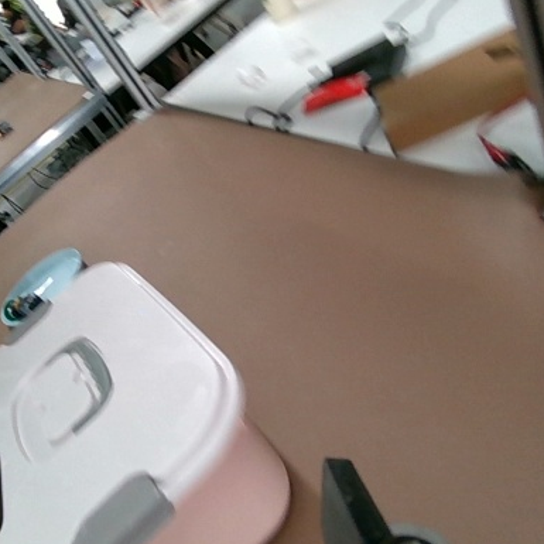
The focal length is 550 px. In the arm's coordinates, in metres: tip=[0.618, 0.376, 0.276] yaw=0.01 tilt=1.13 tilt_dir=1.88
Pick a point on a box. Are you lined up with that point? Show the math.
Box: pixel (144, 491)
Spot straight below the gripper: below the picture
Offset right in the picture ≈ -0.107 m
Offset up in the picture ≈ 0.090 m
Picture right, in the arm's axes = (cos(yaw), sin(yaw)) = (cos(0.01), sin(0.01)) = (1.000, 0.010)
Picture up, in the arm's axes = (-sin(yaw), cos(yaw)) = (-0.010, 1.000)
Move = offset right × picture right + offset up × picture up = -0.107 × (1.000, 0.010) + 0.090 × (-0.010, 1.000) = (-0.108, 0.089) m
Goal = tip + move = (0.618, 0.376) + (-0.108, 0.089) = (0.510, 0.465) m
Length of the move = √((-0.108)² + 0.089²) = 0.140 m
Lined up (within 0.02 m)? 0.140 ≥ 0.02, so no
